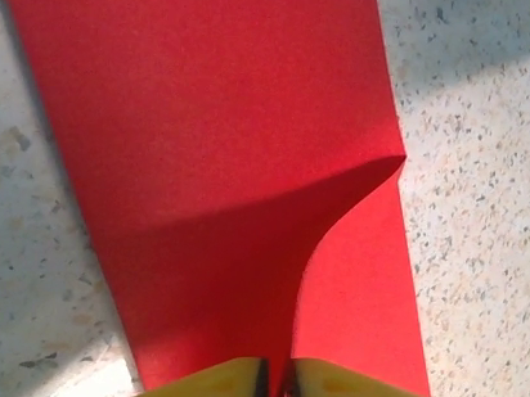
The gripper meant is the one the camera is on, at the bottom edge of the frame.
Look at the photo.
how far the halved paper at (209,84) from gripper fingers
6.5 cm

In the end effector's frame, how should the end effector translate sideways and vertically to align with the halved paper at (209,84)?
1.6 cm to the left, 4.4 cm up

